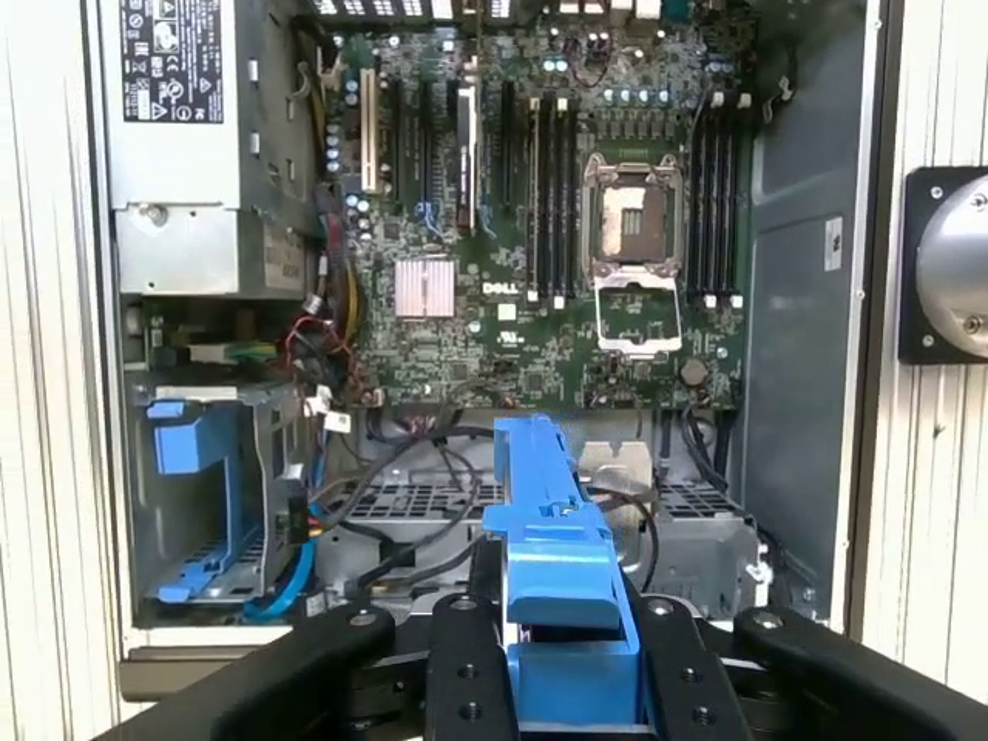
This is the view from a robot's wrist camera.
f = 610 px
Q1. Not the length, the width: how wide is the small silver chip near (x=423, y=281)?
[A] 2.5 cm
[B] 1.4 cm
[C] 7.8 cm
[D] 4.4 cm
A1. D

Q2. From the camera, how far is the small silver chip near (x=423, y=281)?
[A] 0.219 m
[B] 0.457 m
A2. B

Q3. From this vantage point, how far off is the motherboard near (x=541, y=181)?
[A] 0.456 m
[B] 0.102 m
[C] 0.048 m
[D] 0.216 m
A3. A

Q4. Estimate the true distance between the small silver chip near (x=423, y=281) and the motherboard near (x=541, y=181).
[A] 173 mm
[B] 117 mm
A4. B

